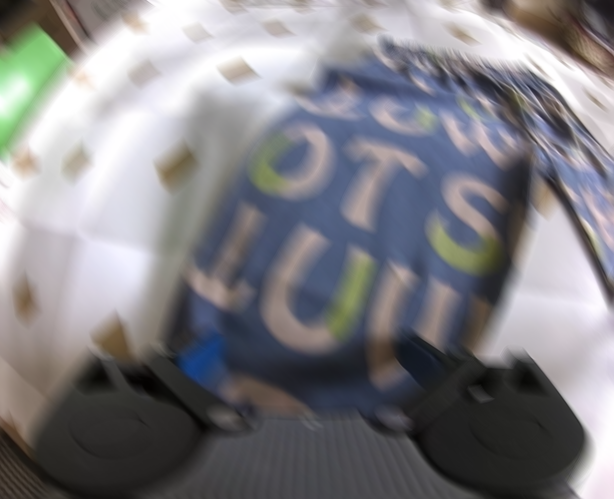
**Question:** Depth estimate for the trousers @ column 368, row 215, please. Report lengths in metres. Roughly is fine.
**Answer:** 0.18 meters.

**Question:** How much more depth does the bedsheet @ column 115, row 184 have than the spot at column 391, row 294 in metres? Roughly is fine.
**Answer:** 0.09 meters.

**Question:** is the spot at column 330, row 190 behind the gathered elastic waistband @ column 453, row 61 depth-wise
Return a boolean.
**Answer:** False

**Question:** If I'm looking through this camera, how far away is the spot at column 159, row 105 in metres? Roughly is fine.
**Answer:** 0.30 meters.

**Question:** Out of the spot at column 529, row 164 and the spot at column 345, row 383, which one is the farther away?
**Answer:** The spot at column 529, row 164.

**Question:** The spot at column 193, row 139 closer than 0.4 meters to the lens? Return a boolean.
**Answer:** True

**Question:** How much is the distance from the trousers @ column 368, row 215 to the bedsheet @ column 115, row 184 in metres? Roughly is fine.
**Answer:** 0.27 meters.

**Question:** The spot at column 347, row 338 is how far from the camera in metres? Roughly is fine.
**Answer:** 0.16 meters.

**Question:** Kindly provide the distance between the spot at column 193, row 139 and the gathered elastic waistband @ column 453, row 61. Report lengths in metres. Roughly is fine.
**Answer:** 0.35 meters.

